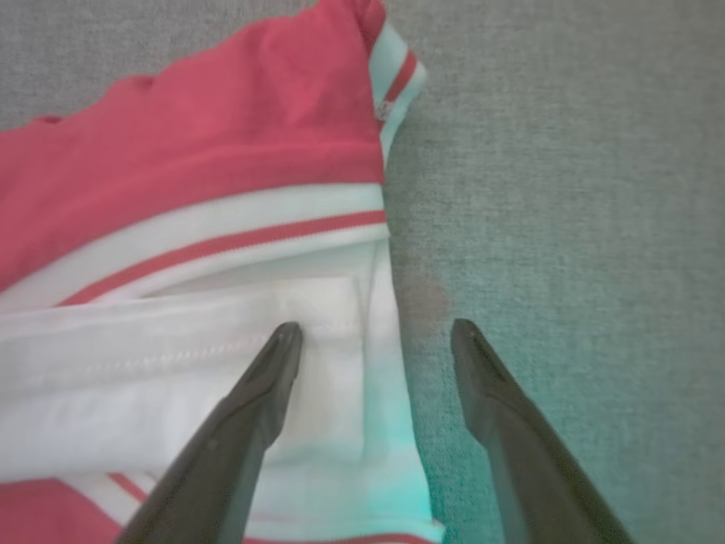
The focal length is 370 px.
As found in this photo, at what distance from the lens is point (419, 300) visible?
115mm

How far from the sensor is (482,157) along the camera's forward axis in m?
0.118

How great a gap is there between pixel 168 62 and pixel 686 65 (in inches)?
6.65

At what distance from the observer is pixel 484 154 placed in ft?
0.389

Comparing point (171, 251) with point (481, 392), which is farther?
point (171, 251)

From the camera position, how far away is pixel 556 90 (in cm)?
12.0

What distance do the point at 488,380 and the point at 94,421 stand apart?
0.109 meters

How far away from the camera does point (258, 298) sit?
107mm

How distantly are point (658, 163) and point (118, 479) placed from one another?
0.193 metres

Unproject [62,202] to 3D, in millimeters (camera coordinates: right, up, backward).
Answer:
(-89, 21, -112)

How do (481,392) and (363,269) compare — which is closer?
(481,392)

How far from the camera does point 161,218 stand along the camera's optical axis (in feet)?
0.353

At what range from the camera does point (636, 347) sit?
0.365ft

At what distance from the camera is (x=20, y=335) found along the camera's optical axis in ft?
0.353

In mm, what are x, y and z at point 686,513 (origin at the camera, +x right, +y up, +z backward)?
(104, -77, -107)

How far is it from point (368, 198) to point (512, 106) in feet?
0.186

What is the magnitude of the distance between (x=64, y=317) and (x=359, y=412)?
9.0 cm

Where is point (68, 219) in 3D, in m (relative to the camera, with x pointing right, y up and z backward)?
(-0.086, 0.015, -0.110)

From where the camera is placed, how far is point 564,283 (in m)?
0.114

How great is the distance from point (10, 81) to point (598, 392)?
0.220 meters
